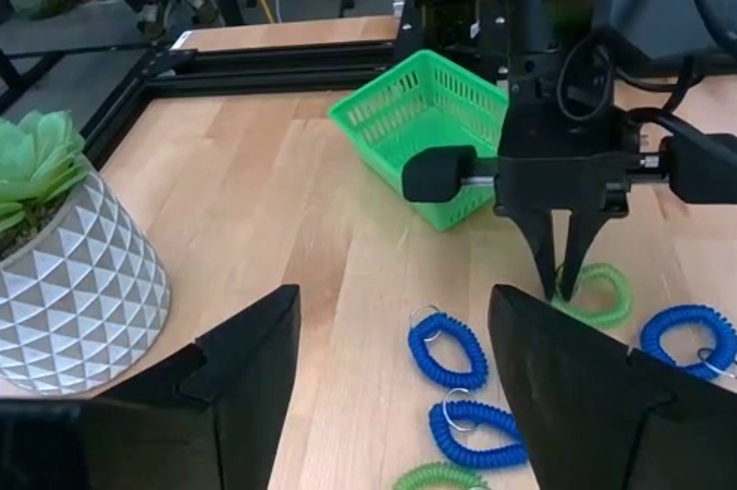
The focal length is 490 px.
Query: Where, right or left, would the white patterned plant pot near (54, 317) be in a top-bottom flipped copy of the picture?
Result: left
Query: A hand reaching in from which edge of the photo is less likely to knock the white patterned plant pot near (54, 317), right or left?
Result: right
